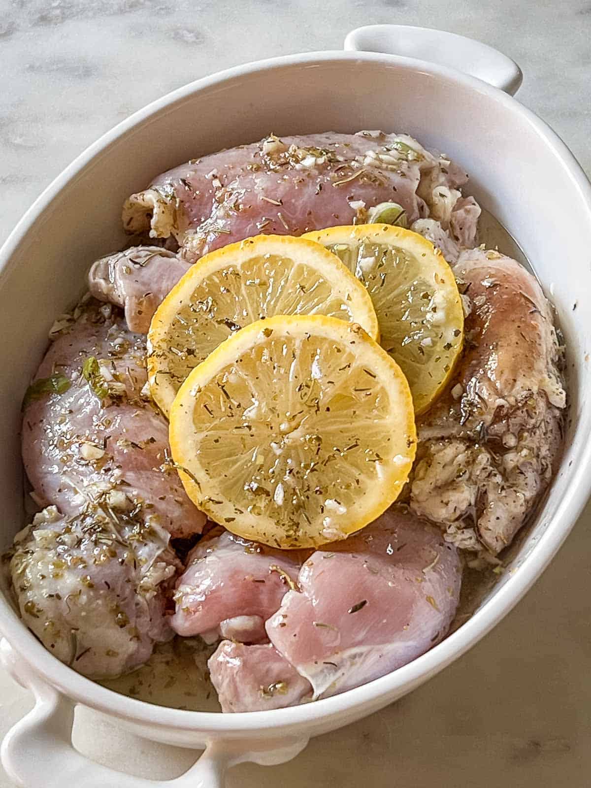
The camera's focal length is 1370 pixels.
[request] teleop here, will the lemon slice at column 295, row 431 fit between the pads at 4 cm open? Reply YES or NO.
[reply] NO
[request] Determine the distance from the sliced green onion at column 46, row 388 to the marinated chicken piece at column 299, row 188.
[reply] 9.1 cm
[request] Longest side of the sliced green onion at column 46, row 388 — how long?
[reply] 1.4 cm
